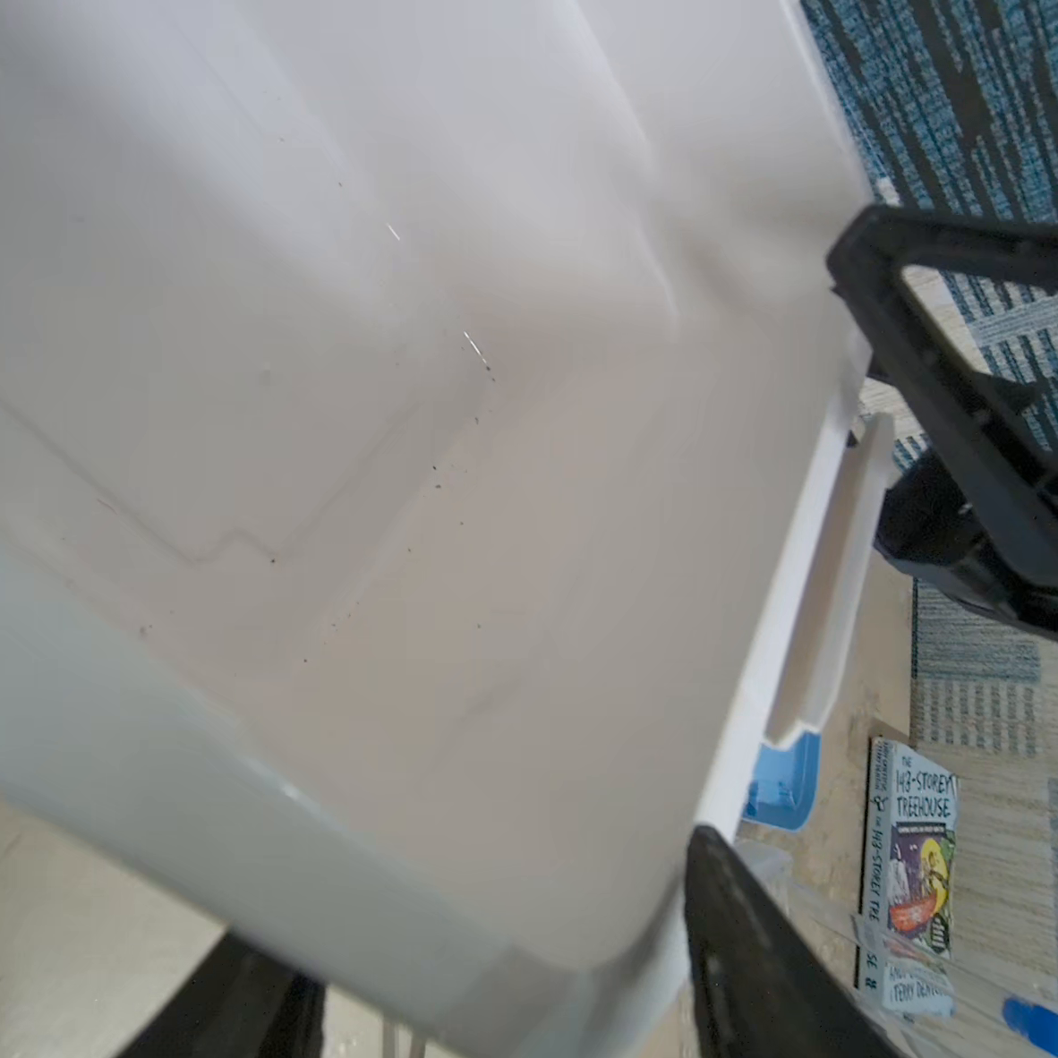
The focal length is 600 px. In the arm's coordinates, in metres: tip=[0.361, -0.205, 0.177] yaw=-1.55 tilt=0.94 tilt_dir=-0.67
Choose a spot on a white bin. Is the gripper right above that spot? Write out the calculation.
White bin: at (250, 371)
Going straight down, the gripper lands at: (213, 752)
Offset right in the picture ~ -0.001 m
Offset up in the picture ~ 0.128 m
Picture right, in the arm's axes = (cos(yaw), sin(yaw)) = (cos(-1.55), sin(-1.55)) = (0.021, -1.000)
Picture up, in the arm's axes = (-sin(yaw), cos(yaw)) = (1.000, 0.021)
Move = offset right * picture right + offset up * picture up = -0.001 * (0.021, -1.000) + 0.128 * (1.000, 0.021) = (0.128, 0.004) m
Goal = tip + move = (0.361, -0.205) + (0.128, 0.004) = (0.489, -0.201) m
Distance to move = sqrt(0.128**2 + 0.004**2) = 0.128 m
Lined up (within 0.02 m)? 0.128 >= 0.02, so no
